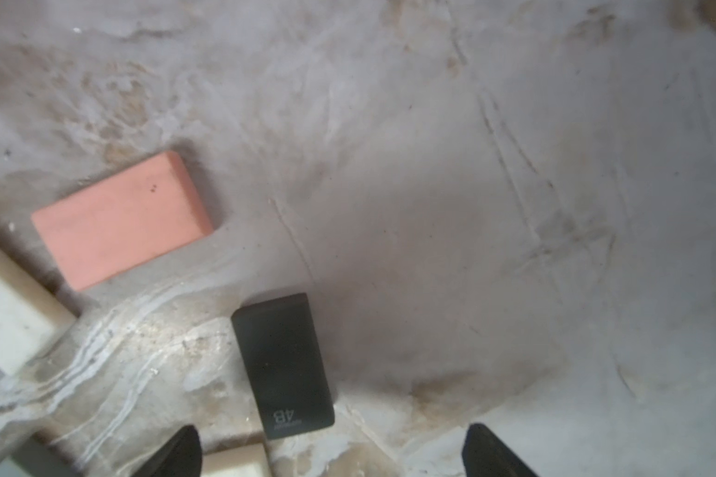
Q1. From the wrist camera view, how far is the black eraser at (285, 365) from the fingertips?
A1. Approximately 27 millimeters

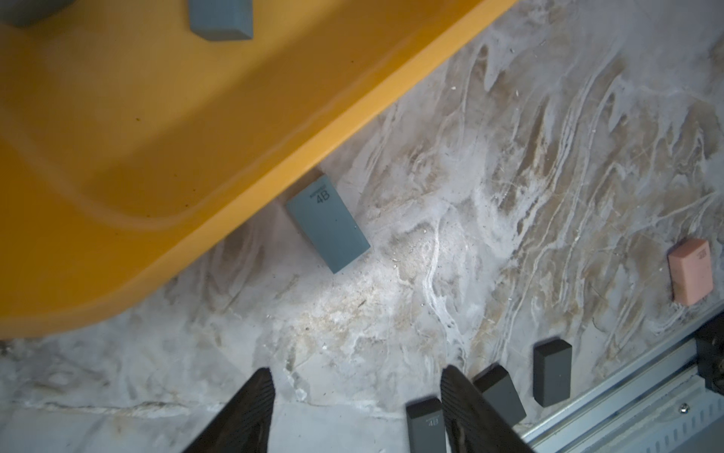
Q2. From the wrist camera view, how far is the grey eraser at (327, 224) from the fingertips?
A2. Approximately 70 millimeters

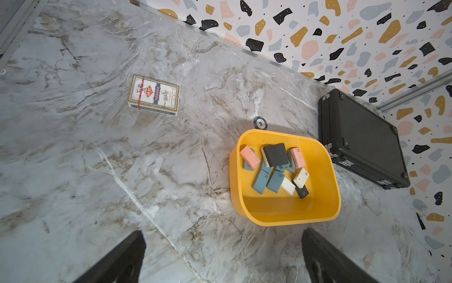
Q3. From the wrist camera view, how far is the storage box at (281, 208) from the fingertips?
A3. Approximately 294 millimeters

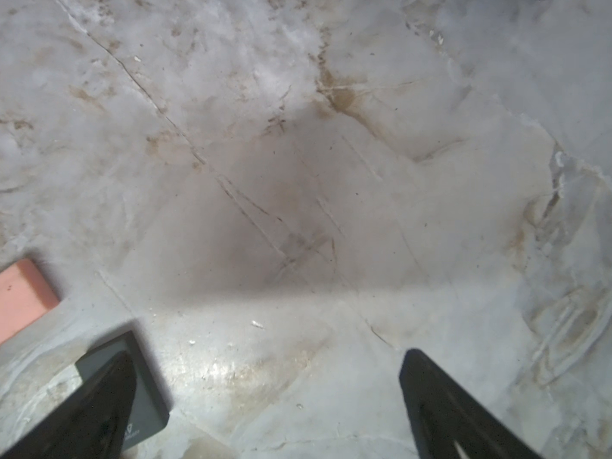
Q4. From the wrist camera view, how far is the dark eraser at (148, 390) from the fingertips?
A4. Approximately 76 millimeters

